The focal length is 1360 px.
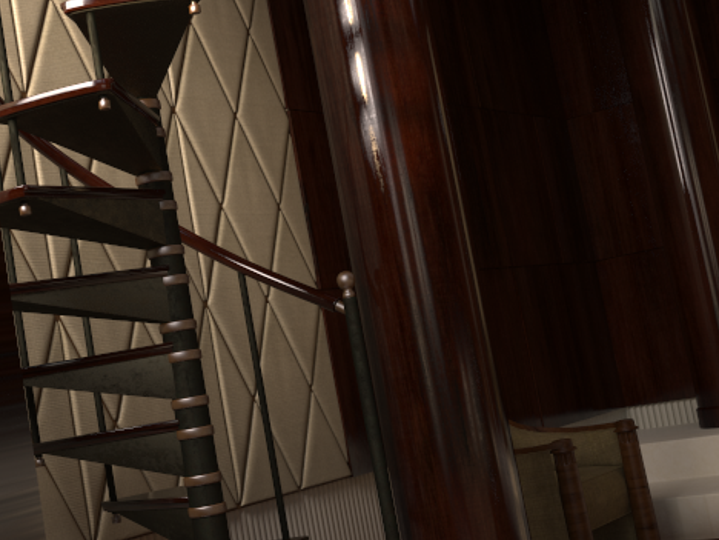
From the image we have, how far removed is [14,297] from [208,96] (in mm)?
1507

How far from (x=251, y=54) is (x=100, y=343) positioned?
1.26 metres

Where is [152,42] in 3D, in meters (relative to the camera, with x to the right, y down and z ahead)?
(-0.43, -0.47, 2.80)

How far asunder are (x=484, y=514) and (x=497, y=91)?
2.43m

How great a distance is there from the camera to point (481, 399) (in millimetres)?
3274

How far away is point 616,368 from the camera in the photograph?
18.8 feet

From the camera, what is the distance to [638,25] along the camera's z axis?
5227 mm

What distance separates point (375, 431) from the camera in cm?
324

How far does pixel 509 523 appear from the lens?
3.26 meters

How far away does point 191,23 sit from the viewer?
418cm

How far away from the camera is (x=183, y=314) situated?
2.97 meters

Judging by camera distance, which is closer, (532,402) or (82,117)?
(82,117)

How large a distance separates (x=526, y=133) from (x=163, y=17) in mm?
2931

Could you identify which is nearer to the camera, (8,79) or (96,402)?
(8,79)

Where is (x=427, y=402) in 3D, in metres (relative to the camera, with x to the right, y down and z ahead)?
(0.16, 0.31, 3.25)

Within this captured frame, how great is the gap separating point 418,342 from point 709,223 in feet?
7.29

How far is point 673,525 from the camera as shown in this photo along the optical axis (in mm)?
4468

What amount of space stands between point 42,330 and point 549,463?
1435mm

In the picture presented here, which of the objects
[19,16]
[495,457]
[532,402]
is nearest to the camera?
[495,457]

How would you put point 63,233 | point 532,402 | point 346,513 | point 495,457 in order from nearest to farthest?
1. point 63,233
2. point 495,457
3. point 346,513
4. point 532,402

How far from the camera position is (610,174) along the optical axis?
571 cm

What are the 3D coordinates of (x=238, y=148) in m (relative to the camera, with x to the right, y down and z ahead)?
(-0.38, -0.38, 4.24)

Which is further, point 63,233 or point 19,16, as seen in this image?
point 19,16
